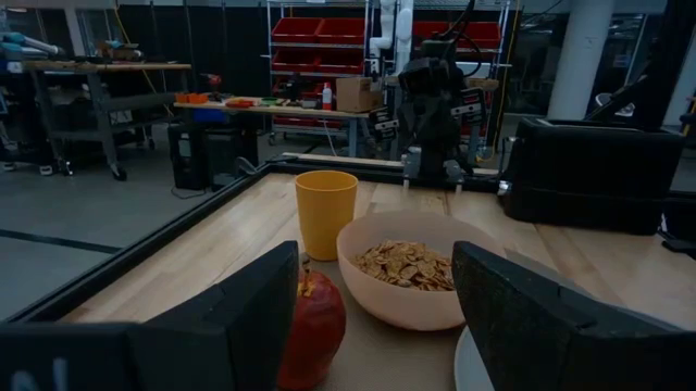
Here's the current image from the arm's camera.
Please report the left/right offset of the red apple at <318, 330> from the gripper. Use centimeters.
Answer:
Left: 3.3 cm
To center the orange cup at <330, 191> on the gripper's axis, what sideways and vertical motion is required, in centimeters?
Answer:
Left: 3.5 cm; down: 7.8 cm
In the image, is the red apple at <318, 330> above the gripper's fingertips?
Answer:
No
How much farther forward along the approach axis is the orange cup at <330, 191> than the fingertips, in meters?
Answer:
0.297 m
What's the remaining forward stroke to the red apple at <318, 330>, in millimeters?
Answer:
103 mm
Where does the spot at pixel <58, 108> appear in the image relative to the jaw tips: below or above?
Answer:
Above
